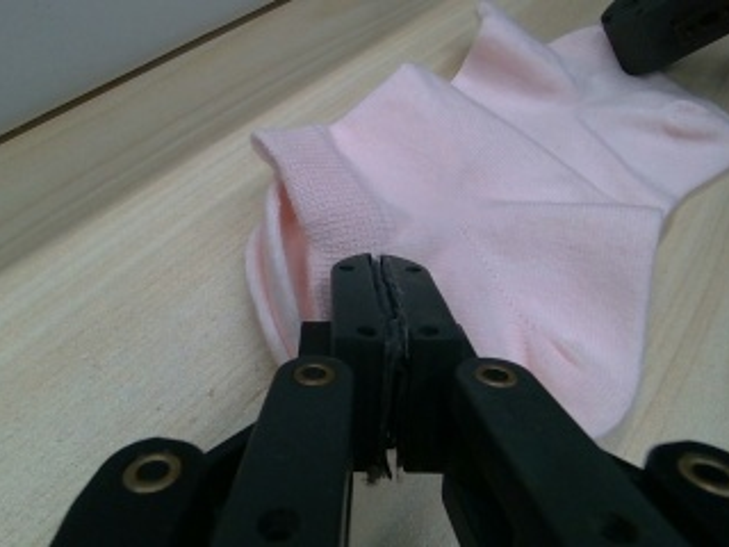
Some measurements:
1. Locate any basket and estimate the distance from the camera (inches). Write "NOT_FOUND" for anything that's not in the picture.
NOT_FOUND
2. Measure the straight-line distance from point (515, 172) to the pink socks @ (522, 229). Write "NOT_FOUND" for anything that's not in the picture.
0.9 in
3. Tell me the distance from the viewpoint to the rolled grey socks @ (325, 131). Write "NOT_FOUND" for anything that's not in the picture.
NOT_FOUND
